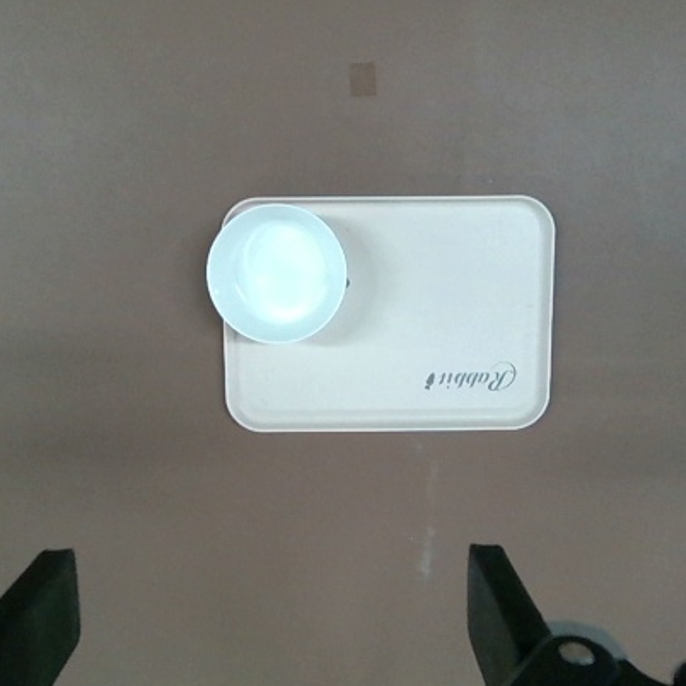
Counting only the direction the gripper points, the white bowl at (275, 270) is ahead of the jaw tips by 43.8cm.
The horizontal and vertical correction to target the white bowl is 2.8cm left and 5.9cm up.
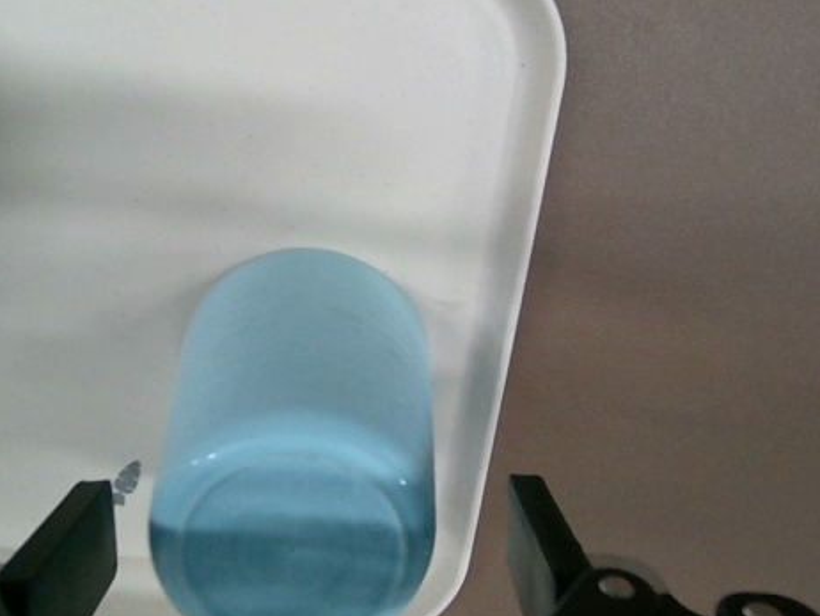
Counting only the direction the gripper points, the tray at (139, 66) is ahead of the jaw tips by 3.0cm.
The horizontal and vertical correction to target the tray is 4.8cm left and 10.5cm up.
